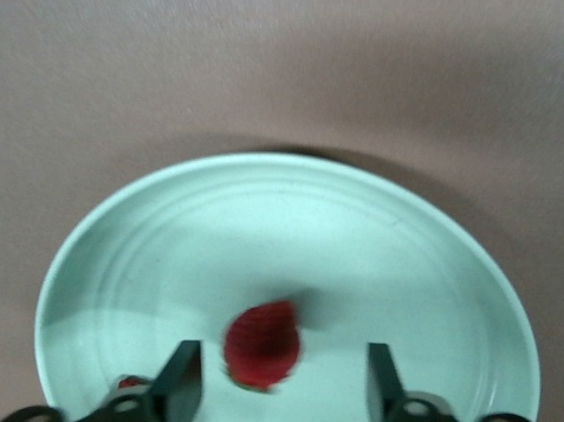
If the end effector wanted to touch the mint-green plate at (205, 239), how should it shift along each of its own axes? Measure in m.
Using the gripper's own axes, the move from the fingertips to the mint-green plate at (205, 239) is 0.033 m left, 0.048 m up and 0.025 m forward.

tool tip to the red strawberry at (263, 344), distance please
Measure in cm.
Distance from the claw tips to the red strawberry at (263, 344) is estimated at 1.6 cm.

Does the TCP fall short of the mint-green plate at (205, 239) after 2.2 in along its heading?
nope

